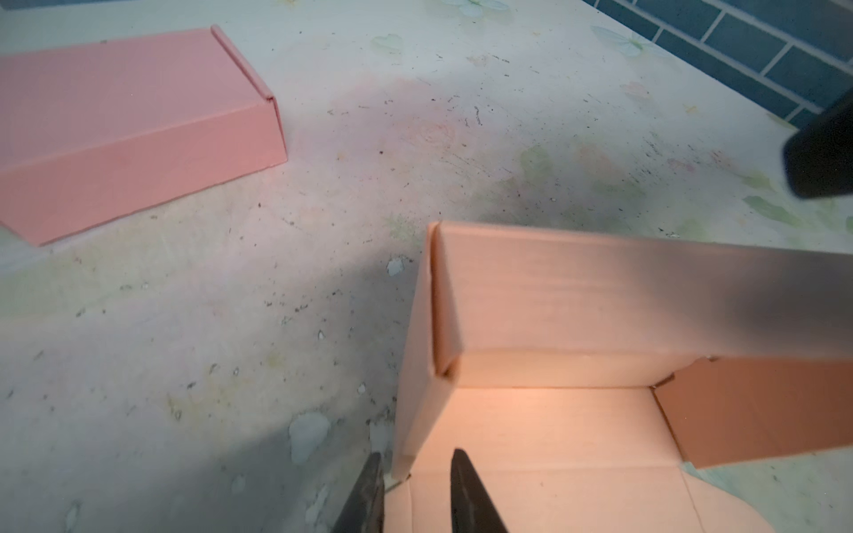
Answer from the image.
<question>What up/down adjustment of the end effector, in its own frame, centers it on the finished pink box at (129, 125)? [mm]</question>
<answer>91 millimetres up</answer>
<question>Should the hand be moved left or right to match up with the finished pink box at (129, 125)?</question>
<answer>left</answer>
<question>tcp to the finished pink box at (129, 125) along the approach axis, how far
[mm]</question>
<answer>128 millimetres</answer>
